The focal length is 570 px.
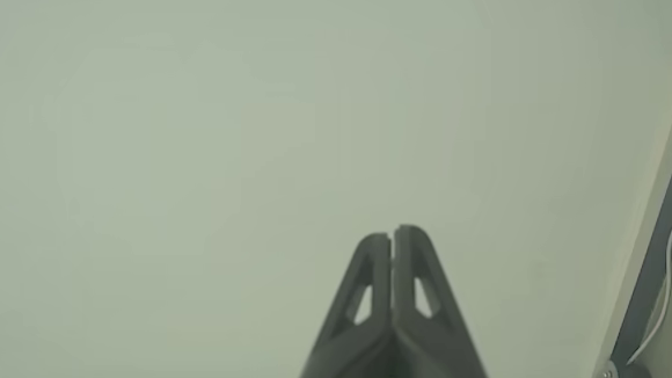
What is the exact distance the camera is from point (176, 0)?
66.2 centimetres

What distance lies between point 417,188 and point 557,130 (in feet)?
0.680

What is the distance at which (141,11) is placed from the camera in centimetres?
66.7

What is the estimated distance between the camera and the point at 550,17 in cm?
67.6

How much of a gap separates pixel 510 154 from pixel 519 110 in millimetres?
65

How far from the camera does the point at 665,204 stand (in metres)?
0.803

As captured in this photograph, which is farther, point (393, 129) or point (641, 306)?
point (641, 306)

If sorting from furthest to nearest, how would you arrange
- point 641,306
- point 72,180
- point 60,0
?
point 641,306
point 72,180
point 60,0

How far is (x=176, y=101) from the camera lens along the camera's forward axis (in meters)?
0.723

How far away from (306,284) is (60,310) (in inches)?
14.52

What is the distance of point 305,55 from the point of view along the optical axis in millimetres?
695

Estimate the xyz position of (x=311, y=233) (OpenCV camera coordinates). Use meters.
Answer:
(-0.036, 0.064, 0.830)

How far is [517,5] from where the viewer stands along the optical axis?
2.189ft

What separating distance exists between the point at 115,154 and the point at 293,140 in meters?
0.228

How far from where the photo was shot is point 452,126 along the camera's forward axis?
2.453ft

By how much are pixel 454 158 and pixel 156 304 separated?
1.632 ft

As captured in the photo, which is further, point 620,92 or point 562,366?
point 562,366

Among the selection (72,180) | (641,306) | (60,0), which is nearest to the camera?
(60,0)

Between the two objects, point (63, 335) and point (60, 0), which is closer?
point (60, 0)

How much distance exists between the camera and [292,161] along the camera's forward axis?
2.523ft

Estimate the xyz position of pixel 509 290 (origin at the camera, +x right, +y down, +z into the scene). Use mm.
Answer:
(277, 163, 895)

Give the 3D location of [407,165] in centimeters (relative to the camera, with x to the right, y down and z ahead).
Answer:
(9.7, -3.3, 77.6)

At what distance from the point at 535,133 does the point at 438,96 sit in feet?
0.492
